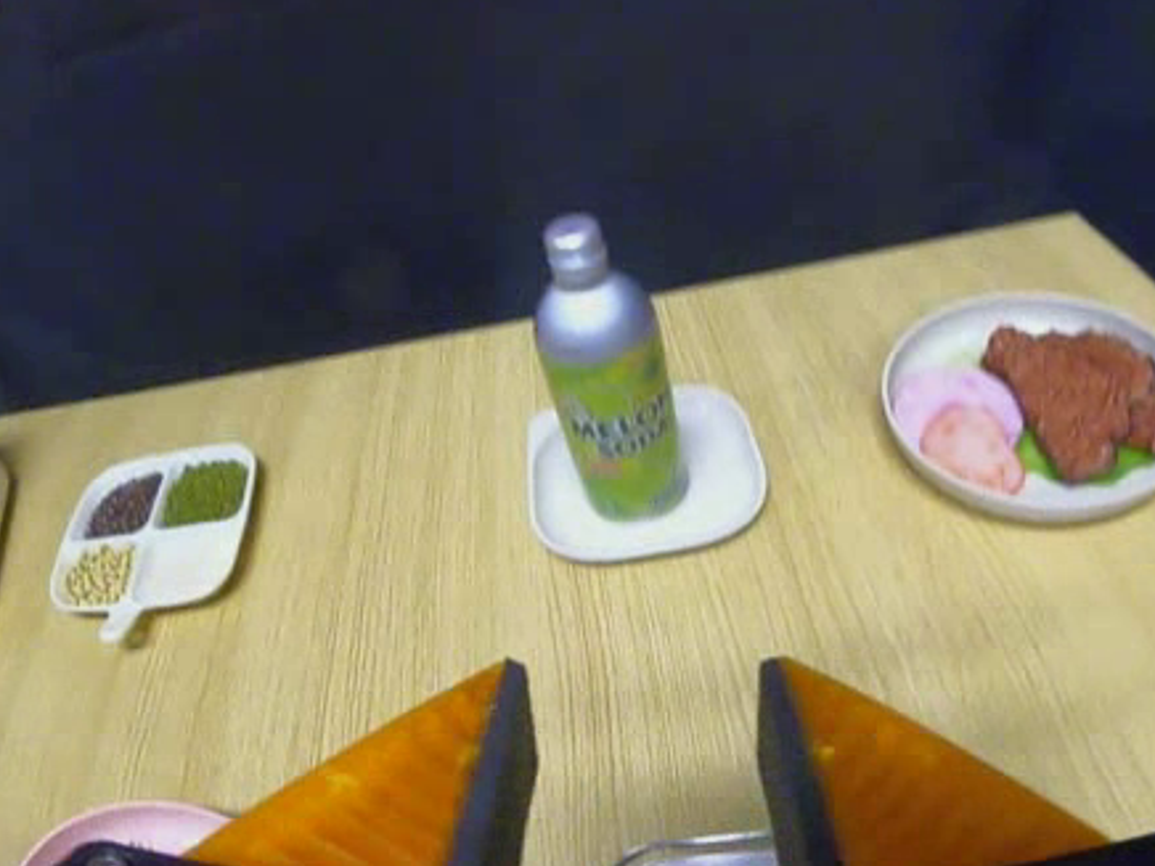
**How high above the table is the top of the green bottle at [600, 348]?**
about 19.7 cm

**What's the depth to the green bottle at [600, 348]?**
about 41.9 cm

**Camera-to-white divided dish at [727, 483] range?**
about 50.4 cm

